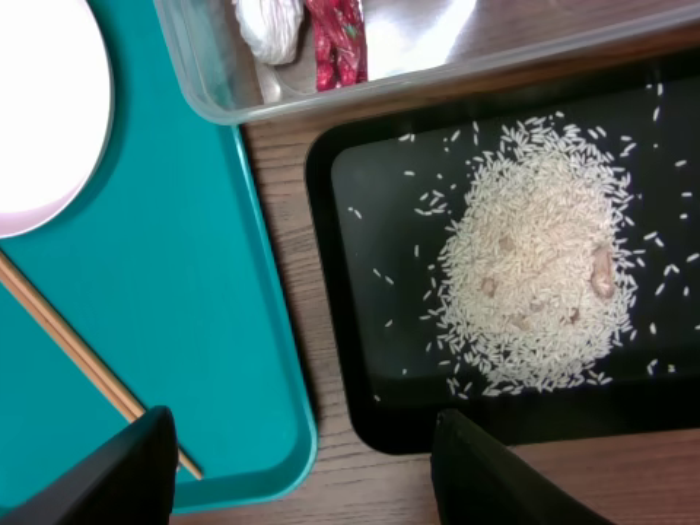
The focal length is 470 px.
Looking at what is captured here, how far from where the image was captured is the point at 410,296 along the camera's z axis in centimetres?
29.5

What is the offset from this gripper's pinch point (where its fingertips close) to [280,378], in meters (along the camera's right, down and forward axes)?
(-0.036, 0.042, 0.214)

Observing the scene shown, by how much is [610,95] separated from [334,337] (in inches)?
8.05

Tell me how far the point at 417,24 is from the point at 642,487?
0.307 m

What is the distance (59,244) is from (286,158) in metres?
0.168

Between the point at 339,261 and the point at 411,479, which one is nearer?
the point at 339,261

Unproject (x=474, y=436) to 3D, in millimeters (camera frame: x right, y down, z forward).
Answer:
(21, 29, 82)

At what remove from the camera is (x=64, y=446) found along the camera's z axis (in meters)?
0.328

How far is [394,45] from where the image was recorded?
0.896 feet

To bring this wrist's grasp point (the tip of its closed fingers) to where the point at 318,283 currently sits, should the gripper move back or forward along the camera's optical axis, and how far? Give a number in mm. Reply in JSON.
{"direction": "forward", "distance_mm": 204}

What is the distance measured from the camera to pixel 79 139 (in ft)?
0.938

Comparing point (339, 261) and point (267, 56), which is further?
point (339, 261)

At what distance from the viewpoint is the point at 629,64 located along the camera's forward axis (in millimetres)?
249

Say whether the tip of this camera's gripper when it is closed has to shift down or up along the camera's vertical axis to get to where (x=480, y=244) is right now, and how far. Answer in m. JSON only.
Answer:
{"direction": "up", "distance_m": 0.045}

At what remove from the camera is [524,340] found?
294 millimetres

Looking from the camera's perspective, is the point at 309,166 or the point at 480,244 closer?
the point at 309,166

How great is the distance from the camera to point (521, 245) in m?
0.280

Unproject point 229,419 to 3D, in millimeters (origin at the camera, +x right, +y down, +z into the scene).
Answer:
(-82, 107, 316)

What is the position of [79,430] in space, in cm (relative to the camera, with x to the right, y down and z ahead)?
(-19.7, 12.3, 32.5)

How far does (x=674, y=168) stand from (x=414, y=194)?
0.139m

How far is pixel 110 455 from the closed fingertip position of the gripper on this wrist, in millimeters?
38

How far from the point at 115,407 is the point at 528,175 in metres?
0.309

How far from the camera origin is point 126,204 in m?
0.297

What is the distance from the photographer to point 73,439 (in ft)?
1.070

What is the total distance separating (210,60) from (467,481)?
0.214m
